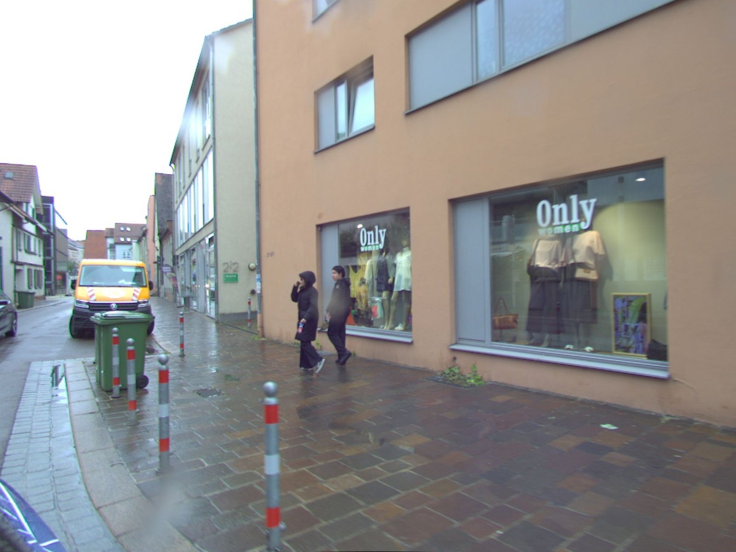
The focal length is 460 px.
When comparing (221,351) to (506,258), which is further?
(221,351)

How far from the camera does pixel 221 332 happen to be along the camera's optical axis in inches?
627

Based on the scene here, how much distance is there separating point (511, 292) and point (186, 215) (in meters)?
22.4

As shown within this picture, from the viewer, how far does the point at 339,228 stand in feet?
31.7

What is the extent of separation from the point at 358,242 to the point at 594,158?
6.19m

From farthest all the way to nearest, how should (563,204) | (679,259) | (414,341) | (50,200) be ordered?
(50,200) > (414,341) > (563,204) > (679,259)

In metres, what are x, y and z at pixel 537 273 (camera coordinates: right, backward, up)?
(2.48, -6.68, 0.05)

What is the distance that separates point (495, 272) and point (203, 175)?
1569 cm

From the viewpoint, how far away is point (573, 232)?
20.3 ft

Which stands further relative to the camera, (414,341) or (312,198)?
(312,198)

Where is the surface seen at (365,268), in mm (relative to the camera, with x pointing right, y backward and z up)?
(-57, -10569, 175)

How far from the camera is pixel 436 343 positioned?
720cm

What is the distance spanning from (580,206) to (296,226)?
670 cm

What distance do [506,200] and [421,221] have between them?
1.36 m

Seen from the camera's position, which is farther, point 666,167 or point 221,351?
point 221,351

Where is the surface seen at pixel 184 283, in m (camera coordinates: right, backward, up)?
(-10.99, -27.68, -0.44)

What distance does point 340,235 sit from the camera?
9635 millimetres

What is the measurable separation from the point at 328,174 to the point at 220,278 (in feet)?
26.2

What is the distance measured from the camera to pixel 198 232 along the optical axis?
20.3m

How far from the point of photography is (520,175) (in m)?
5.98

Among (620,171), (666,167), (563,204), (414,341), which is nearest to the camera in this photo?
(666,167)

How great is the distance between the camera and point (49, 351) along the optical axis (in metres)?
10.6

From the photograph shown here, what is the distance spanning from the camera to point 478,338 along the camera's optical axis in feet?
22.1
